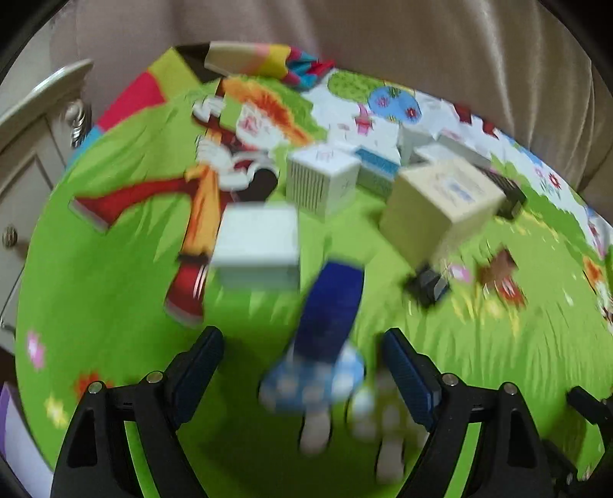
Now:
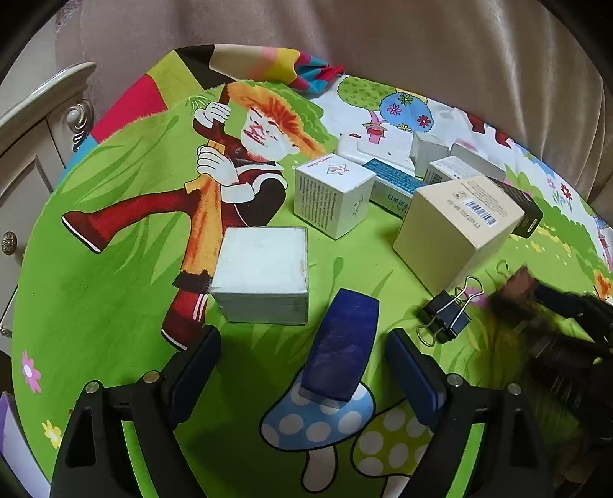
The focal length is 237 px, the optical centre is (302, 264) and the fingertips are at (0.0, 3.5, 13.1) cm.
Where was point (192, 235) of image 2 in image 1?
[192, 216]
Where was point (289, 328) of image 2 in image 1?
[282, 300]
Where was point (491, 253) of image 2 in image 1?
[473, 232]
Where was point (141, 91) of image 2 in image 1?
[141, 86]
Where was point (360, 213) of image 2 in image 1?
[347, 196]
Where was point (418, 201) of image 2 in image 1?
[399, 181]
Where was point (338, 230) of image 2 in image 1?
[327, 211]
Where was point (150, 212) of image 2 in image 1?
[153, 195]
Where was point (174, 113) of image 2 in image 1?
[173, 106]
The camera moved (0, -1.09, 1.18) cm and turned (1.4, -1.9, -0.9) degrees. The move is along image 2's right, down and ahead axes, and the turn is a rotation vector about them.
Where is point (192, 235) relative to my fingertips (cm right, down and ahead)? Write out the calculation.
In image 1: (192, 216)
Lens distortion: too large to triangulate
Depth: about 13.8 cm
Right of the camera: about -7.0 cm
Down from the camera: about -1.8 cm
Offset = (right, down, depth) - fingertips = (-7.0, -1.8, 13.8) - (0.0, 3.5, 13.1) = (-7.0, -5.3, 0.7) cm
Between the fingers? no
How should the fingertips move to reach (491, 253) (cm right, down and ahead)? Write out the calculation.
In image 1: (473, 232)
Lens distortion: too large to triangulate
Depth: about 13.2 cm
Right of the camera: about 13.9 cm
Down from the camera: about -0.8 cm
Offset = (right, down, depth) - fingertips = (13.9, -0.8, 13.2) - (0.0, 3.5, 13.1) = (13.9, -4.3, 0.1) cm
Between the fingers? no
